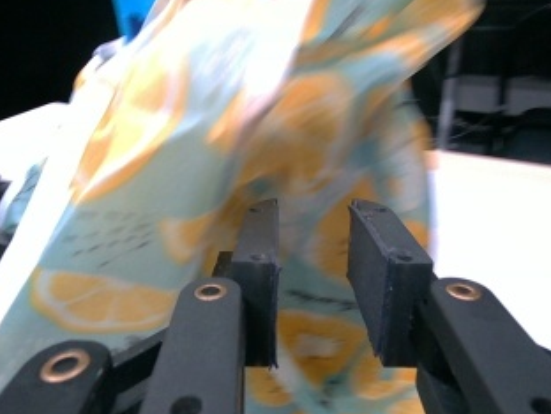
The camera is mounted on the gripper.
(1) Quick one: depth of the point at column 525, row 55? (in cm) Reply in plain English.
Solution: 78.1 cm, roughly.
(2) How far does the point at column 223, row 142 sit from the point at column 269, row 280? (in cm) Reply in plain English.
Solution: Close to 4.0 cm.
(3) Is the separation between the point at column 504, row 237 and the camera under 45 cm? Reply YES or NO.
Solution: YES.
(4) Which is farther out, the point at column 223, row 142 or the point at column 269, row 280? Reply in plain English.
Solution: The point at column 223, row 142 is more distant.
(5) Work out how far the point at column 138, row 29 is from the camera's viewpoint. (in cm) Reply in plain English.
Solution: Approximately 24.5 cm.
